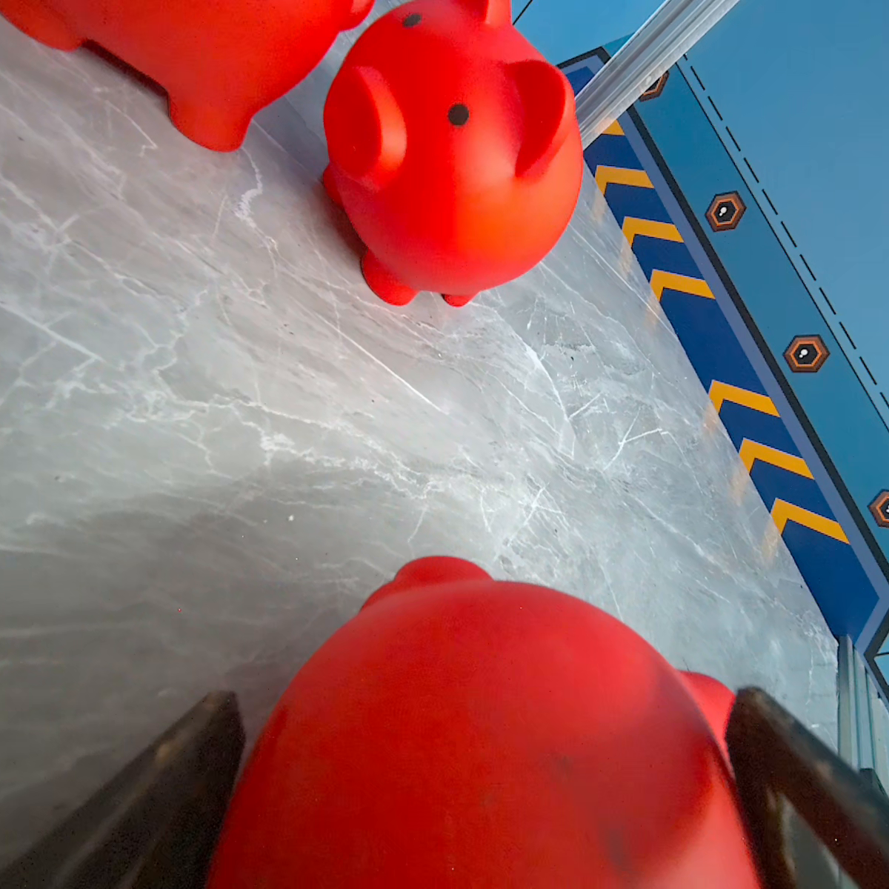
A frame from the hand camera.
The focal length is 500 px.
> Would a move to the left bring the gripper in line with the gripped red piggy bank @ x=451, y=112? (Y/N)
Y.
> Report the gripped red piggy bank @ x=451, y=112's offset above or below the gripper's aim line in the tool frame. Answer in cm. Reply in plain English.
For the arm to point straight at the gripped red piggy bank @ x=451, y=112, its up/down shift in the gripper's own frame is 10.3 cm up.
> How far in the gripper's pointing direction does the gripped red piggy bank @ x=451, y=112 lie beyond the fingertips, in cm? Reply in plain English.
Along where the gripper points, the separation between its tips and the gripped red piggy bank @ x=451, y=112 is 13.1 cm.
